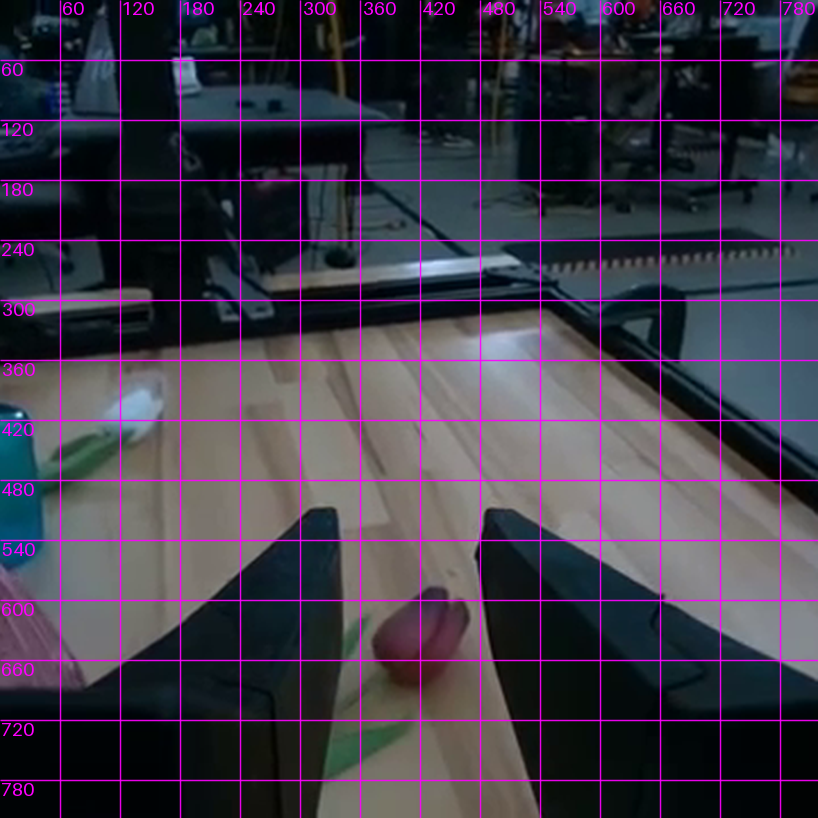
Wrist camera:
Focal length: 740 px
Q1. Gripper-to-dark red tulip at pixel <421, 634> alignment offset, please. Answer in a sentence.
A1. The move is 0.022 m to the right and 0.152 m down.

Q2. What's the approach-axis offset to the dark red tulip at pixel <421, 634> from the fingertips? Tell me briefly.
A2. Still 0.177 m.

